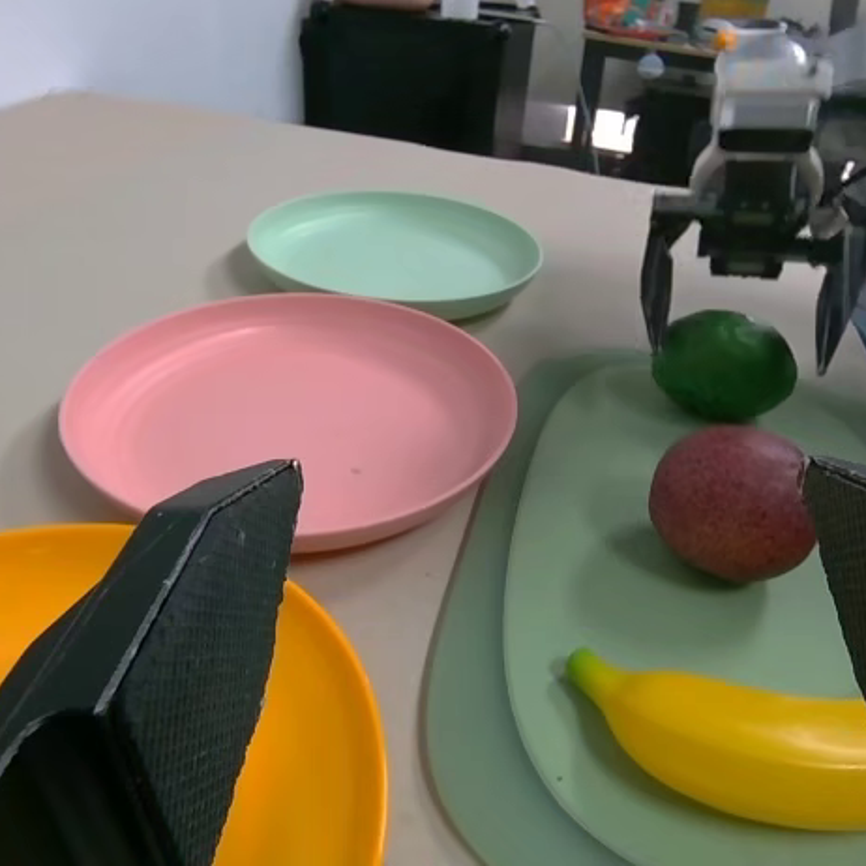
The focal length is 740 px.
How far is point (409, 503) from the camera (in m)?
0.297
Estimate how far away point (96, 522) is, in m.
0.272
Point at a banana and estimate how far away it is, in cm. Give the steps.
Pixel: (771, 758)
Edge pixels: (730, 813), (752, 687)
Apparent size = √((752 - 730)² + (813 - 687)²) = 128 px
Physical size ≈ 3.4 cm
Distance = focal length × physical size / apparent size = 740 × 3.4 / 128 = 19.7 cm
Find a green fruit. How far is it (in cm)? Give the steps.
Pixel: (724, 364)
Edge pixels: (653, 366), (795, 366)
Apparent size = 795 - 653 = 142 px
Physical size ≈ 6.9 cm
Distance = focal length × physical size / apparent size = 740 × 6.9 / 142 = 36.0 cm
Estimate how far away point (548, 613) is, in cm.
25.7
